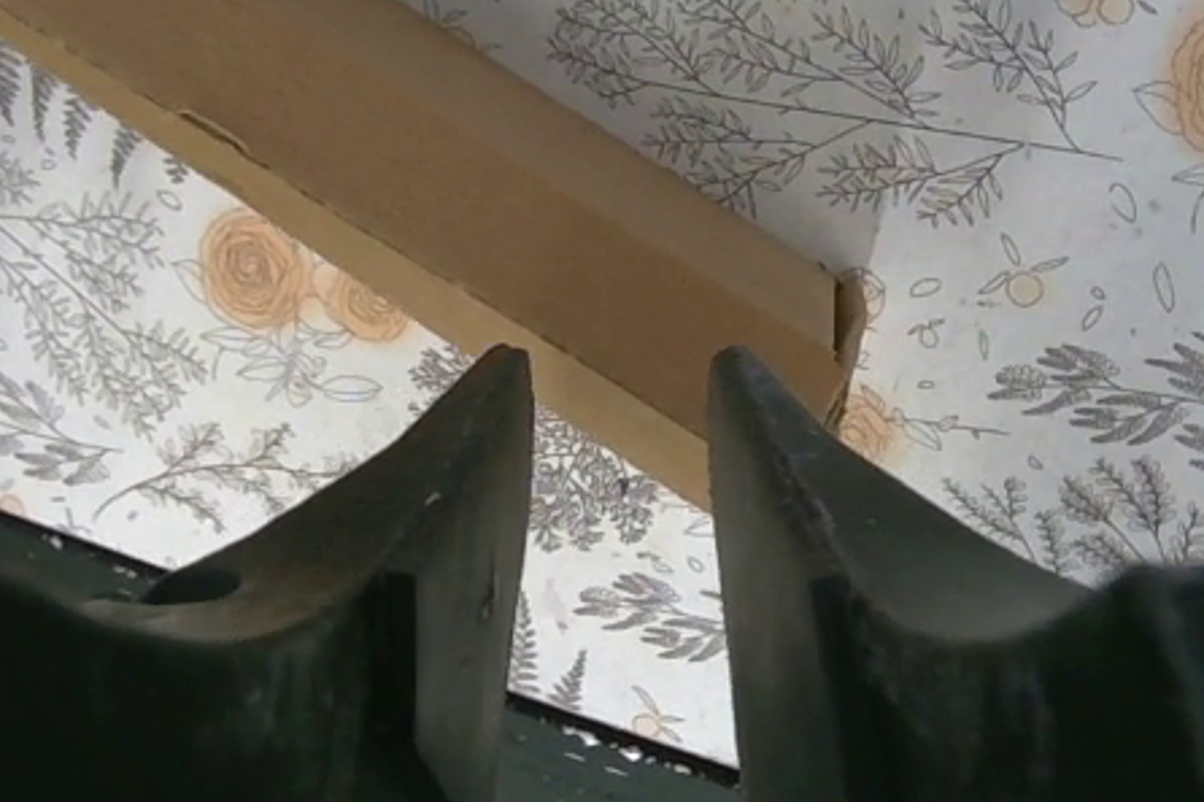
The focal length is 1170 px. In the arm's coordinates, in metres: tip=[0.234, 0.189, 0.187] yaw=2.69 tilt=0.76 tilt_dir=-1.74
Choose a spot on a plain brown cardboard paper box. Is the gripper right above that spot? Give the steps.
Plain brown cardboard paper box: at (543, 247)
Going straight down, the gripper lands at: (710, 277)
Gap right in the picture ≈ -0.029 m
Gap up in the picture ≈ 0.006 m
Picture right, in the arm's axes = (cos(yaw), sin(yaw)) = (cos(2.69), sin(2.69)) = (-0.900, 0.436)
Picture up, in the arm's axes = (-sin(yaw), cos(yaw)) = (-0.436, -0.900)
Move = gap right × picture right + gap up × picture up = -0.029 × (-0.900, 0.436) + 0.006 × (-0.436, -0.900) = (0.023, -0.018) m
Target = tip + move = (0.234, 0.189) + (0.023, -0.018) = (0.257, 0.171) m
Length of the move = √(0.023² + (-0.018)²) = 0.029 m
Lined up (within 0.02 m)? 0.029 ≥ 0.02, so no
